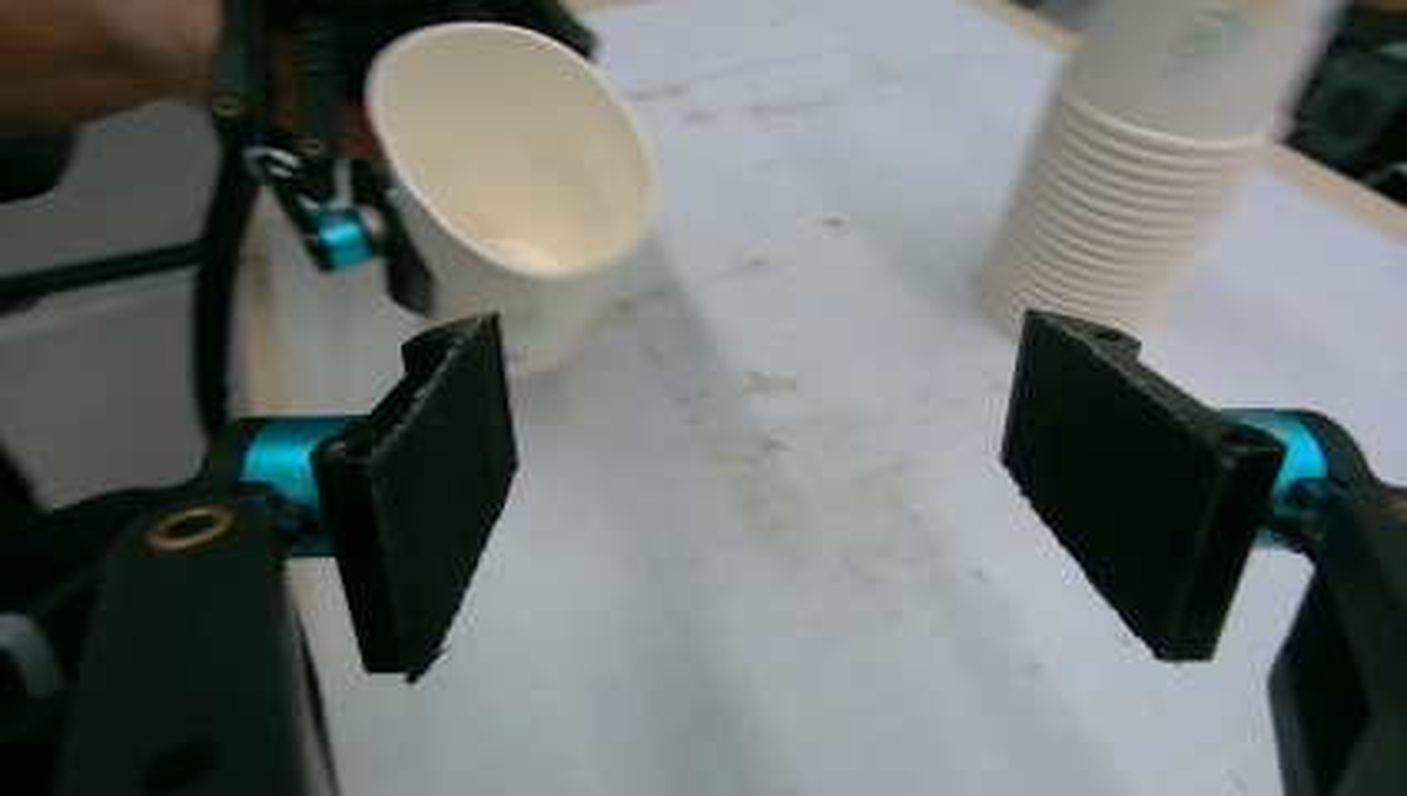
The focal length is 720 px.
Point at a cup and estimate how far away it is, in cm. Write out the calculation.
Location: (516, 144)
Endpoints: (406, 224), (650, 147)
Span in pixels = √((650 − 406)² + (224 − 147)²) = 256 px
Real span ≈ 7.1 cm
Distance from the camera = focal length × real span ÷ span in pixels = 720 × 7.1 ÷ 256 = 20.0 cm
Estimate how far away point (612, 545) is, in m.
0.240
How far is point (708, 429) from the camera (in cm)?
27.3
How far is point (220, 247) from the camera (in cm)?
31.7
